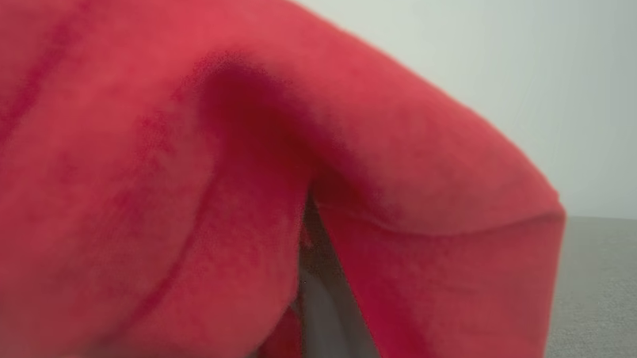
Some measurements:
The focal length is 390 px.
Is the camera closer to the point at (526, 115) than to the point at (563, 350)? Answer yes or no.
no
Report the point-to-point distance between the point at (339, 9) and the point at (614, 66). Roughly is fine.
36 centimeters
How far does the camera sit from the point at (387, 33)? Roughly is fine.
53 centimeters
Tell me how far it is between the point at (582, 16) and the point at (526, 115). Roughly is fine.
13 centimeters
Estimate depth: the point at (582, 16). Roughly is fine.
49 centimeters
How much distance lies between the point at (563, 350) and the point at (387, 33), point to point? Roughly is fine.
42 centimeters
